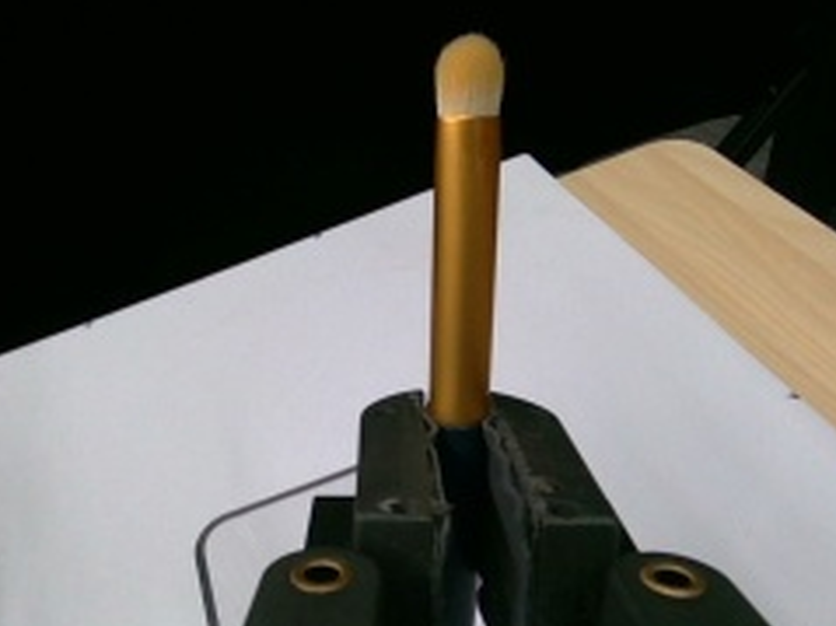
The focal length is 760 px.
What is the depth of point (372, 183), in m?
0.99
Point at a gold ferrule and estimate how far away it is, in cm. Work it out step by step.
Location: (466, 138)
Edge pixels: (460, 425), (468, 121)
Apparent span = sqrt((468 - 460)**2 + (425 - 121)**2) = 304 px
Actual span ~ 3.5 cm
Distance from the camera = focal length * actual span / apparent span = 760 * 3.5 / 304 = 8.8 cm
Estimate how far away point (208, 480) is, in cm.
30.5
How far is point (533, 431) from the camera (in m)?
0.09
